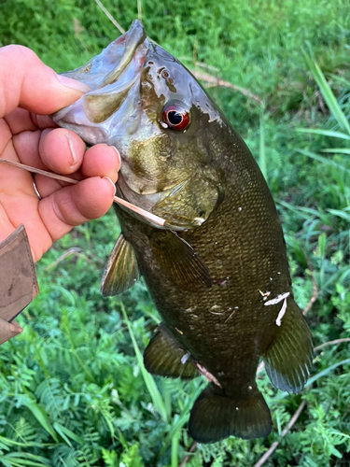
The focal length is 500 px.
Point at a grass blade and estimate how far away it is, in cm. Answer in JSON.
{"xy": [145, 373], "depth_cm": 51.0}
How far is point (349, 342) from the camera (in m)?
0.564
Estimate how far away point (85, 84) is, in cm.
35.2
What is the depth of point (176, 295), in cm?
41.9
